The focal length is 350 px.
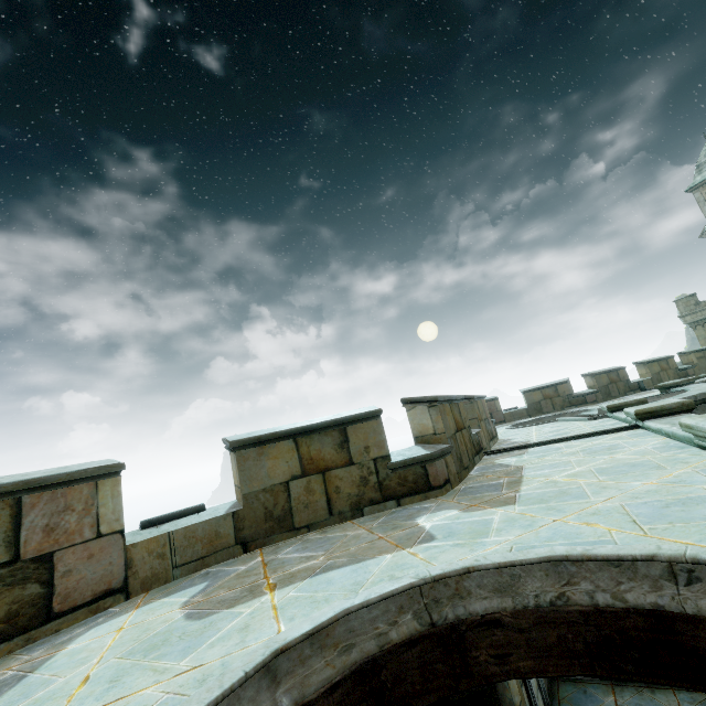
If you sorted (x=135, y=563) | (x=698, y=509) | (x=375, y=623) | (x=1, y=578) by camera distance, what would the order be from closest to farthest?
(x=375, y=623), (x=698, y=509), (x=1, y=578), (x=135, y=563)

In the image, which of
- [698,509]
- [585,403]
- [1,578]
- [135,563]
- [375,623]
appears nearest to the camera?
[375,623]

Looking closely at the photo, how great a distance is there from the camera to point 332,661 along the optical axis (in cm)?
209

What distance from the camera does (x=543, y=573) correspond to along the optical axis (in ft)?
7.76

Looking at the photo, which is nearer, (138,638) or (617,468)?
(138,638)

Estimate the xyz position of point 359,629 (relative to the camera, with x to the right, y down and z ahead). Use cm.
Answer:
(4, 178, 228)

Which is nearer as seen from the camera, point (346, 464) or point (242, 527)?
point (242, 527)

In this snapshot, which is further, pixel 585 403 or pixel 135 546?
pixel 585 403

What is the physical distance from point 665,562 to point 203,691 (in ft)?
8.60

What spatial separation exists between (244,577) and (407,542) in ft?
5.60

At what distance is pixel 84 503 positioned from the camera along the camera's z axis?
3736mm

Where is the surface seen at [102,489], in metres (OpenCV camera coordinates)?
(-2.77, 1.50, 3.89)

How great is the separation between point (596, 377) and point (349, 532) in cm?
1793

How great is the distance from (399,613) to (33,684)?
2541 millimetres

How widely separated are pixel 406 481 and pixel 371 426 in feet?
3.10

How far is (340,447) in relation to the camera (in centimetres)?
523

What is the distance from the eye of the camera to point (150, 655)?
95.2 inches

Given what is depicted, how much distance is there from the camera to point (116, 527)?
388cm

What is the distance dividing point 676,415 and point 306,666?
25.2ft

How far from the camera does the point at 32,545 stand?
3342 millimetres

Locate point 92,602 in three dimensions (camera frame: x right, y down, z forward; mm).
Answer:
(-2624, 2513, 3551)

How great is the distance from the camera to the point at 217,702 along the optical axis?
5.63ft

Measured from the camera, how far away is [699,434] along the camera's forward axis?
4059mm
